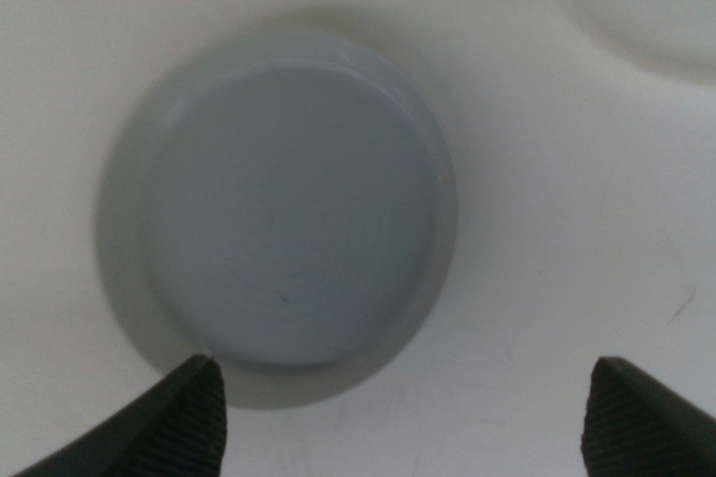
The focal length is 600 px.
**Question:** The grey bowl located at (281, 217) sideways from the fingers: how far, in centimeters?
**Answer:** 5.3 centimeters left or so.

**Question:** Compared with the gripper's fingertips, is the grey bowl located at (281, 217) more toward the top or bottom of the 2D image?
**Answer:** The grey bowl located at (281, 217) is closer to the top edge than the gripper's fingertips.

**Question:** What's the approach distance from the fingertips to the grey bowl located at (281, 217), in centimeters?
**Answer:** It's 18.8 centimeters.

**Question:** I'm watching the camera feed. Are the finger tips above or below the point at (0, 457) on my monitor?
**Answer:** The finger tips appear above the point at (0, 457) in the shot.

